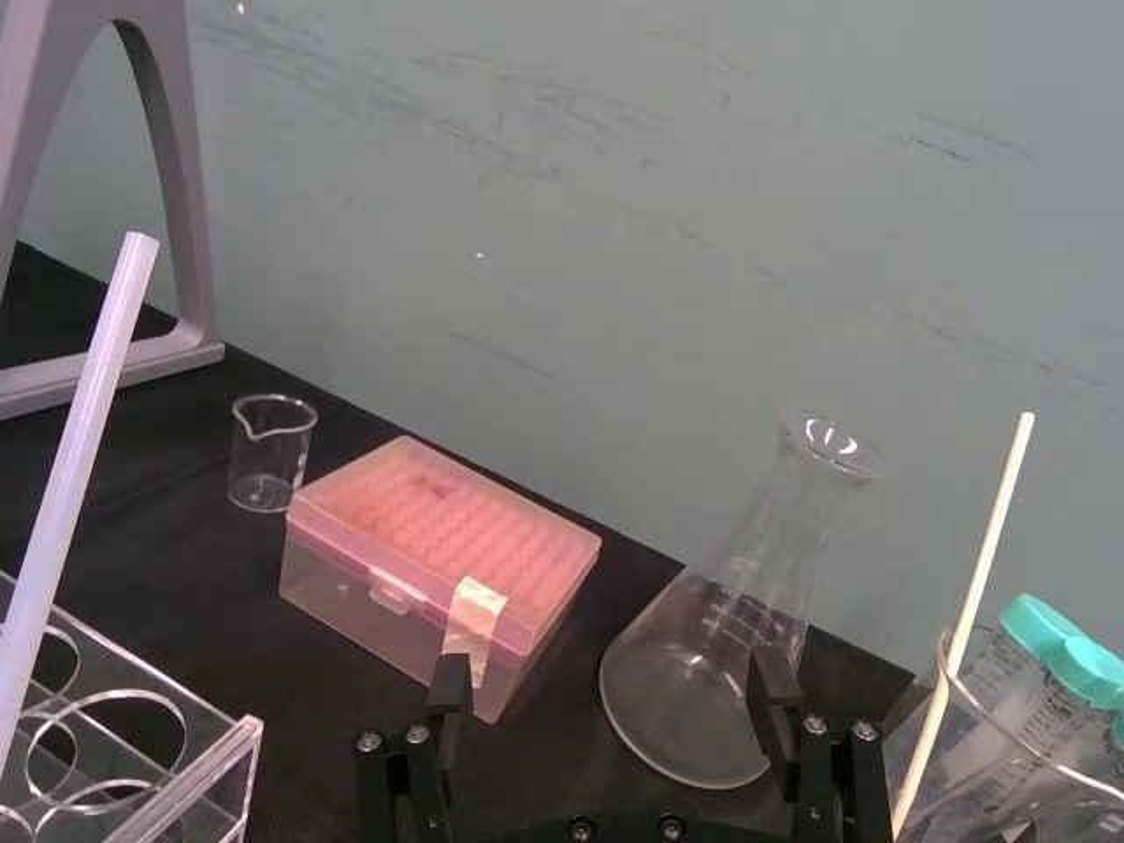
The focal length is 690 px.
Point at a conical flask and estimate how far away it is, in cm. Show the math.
Pixel: (677, 668)
Opposite edges: (662, 772), (801, 413)
Size in the image = sqrt((801 - 662)^2 + (772 - 413)^2) = 385 px
Real size ≈ 15.5 cm
Distance from the camera = focal length * real size / size in the image = 690 * 15.5 / 385 = 27.8 cm
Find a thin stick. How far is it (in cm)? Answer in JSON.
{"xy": [922, 750], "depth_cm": 25.6}
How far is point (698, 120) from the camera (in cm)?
58.4
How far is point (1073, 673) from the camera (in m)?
0.23
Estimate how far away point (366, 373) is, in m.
0.78
